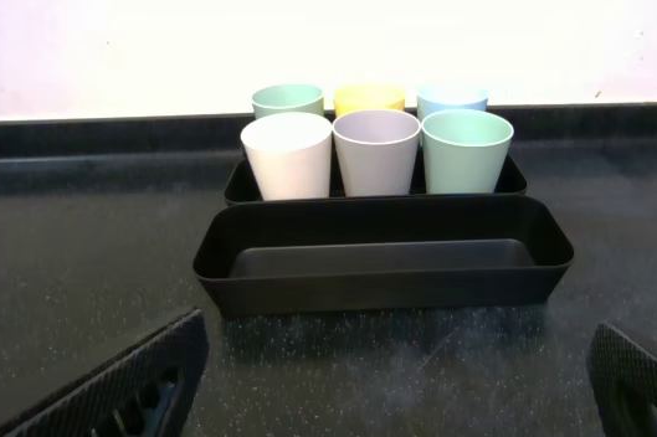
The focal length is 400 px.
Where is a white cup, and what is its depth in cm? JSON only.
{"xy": [294, 132], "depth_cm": 36.1}
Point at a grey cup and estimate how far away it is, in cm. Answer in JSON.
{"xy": [375, 133], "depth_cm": 38.1}
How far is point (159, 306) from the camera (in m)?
0.295
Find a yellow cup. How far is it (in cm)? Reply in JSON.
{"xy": [378, 94], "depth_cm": 41.5}
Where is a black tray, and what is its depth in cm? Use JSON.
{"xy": [403, 251], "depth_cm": 34.2}
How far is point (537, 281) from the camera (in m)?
0.275
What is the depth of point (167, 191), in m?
0.415
